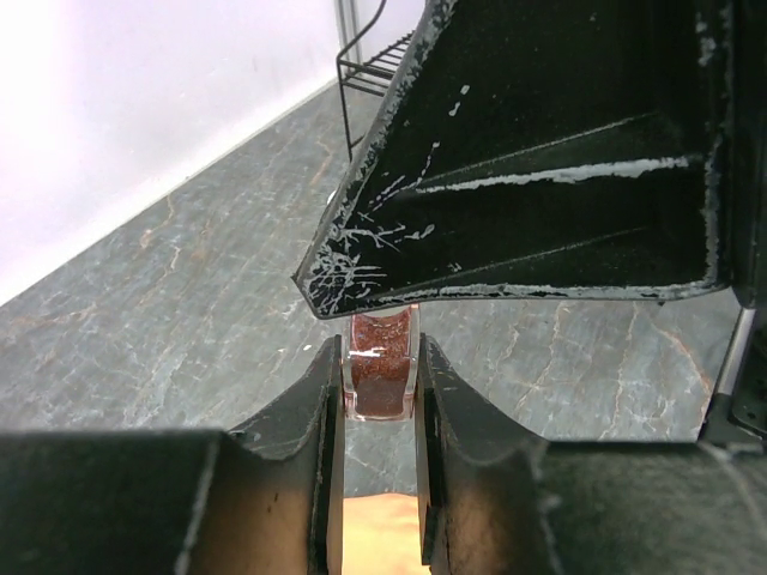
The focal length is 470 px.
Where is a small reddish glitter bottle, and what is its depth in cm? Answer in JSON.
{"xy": [381, 340], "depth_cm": 12.2}
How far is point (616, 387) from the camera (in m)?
0.442
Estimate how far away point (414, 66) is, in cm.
7.1
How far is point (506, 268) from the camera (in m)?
0.096
